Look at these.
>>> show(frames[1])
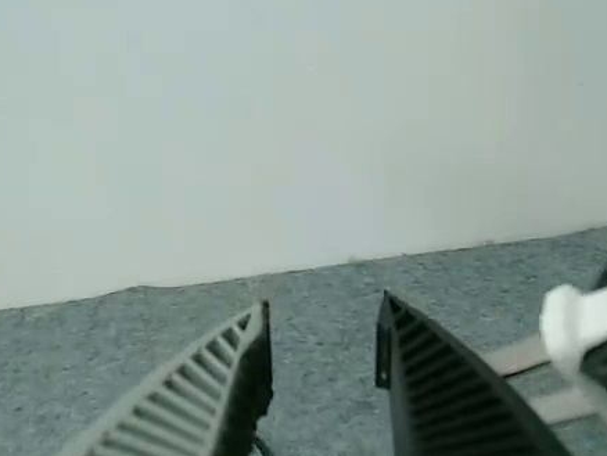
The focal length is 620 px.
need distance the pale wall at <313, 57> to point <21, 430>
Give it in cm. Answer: 31.3 cm
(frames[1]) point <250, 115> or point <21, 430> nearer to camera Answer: point <21, 430>
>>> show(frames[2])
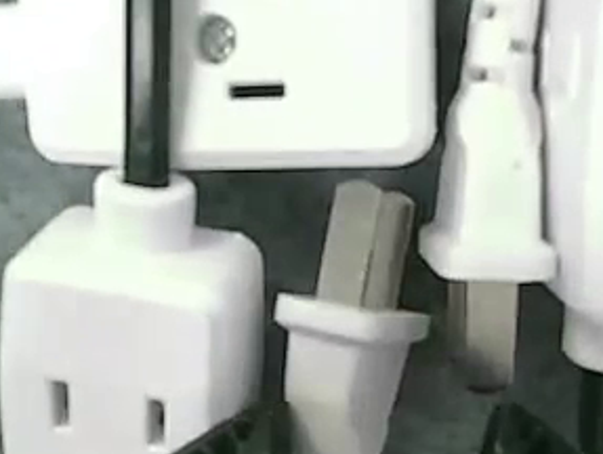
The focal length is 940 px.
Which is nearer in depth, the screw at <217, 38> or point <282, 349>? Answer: the screw at <217, 38>
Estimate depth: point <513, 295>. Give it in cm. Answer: 11.7 cm
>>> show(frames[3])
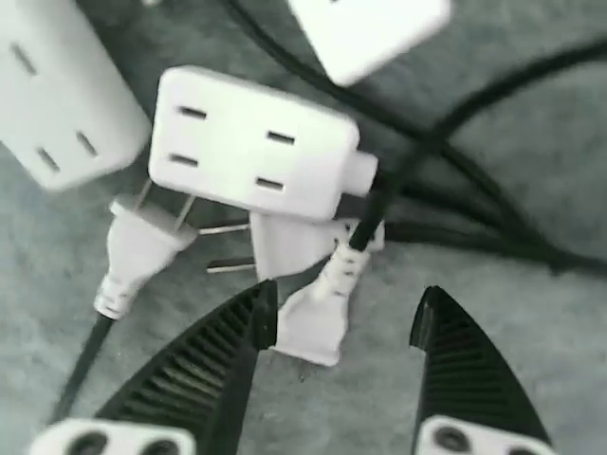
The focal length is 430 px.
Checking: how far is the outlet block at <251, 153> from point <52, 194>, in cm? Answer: 7.0 cm
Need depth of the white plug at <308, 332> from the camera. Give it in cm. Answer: 14.2 cm
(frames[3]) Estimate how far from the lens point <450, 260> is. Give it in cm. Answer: 12.9 cm
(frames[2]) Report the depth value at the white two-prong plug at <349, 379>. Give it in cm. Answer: 12.3 cm
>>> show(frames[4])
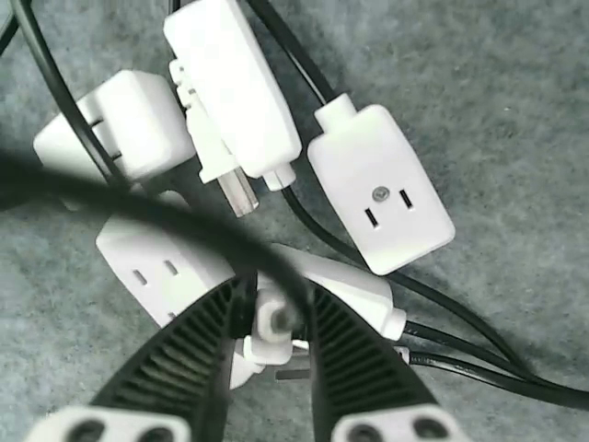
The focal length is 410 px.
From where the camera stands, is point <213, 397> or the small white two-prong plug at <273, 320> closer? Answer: point <213, 397>
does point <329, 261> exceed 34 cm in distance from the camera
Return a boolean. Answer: false
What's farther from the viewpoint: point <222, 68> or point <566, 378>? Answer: point <566, 378>
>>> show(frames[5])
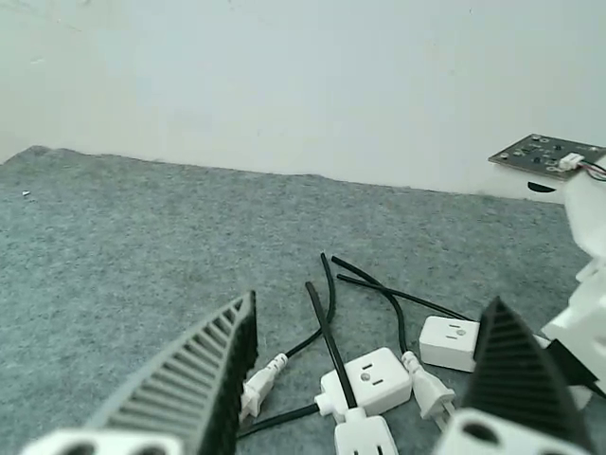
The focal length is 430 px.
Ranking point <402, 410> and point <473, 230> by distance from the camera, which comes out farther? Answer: point <473, 230>
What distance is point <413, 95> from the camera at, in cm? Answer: 49.3 cm
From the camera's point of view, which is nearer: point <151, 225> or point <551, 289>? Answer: point <551, 289>
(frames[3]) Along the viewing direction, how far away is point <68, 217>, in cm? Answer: 13.8 cm
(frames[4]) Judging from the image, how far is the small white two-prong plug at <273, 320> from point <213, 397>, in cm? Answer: 3.6 cm
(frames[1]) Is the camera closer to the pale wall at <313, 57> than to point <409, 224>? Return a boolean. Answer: true
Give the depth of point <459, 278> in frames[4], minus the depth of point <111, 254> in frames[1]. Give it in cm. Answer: -36.6 cm
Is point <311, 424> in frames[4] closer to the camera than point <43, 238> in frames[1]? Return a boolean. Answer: true
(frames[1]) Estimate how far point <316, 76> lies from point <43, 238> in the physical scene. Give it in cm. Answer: 24.7 cm
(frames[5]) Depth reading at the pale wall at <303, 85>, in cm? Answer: 51.7 cm
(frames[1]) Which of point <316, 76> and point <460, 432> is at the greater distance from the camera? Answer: point <316, 76>
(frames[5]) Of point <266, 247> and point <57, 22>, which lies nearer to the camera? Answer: point <266, 247>
